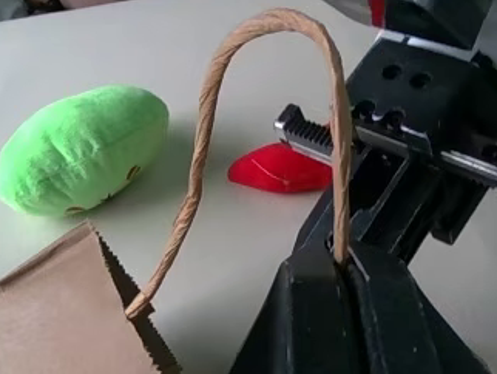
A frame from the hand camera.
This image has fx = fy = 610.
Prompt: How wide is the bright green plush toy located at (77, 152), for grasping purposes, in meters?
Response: My estimate is 0.050m.

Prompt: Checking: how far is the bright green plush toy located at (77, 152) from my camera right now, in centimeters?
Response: It's about 27.8cm away.

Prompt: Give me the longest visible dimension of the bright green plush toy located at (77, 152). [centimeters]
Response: Approximately 8.9cm.

